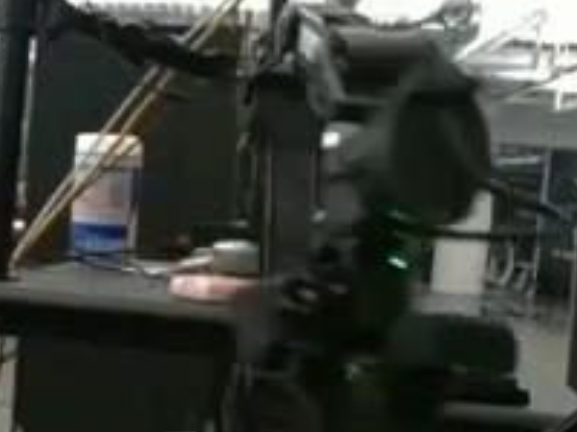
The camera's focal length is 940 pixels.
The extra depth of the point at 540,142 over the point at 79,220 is 3.6 metres.
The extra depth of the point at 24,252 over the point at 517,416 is 0.3 metres.
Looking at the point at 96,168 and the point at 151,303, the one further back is the point at 96,168.
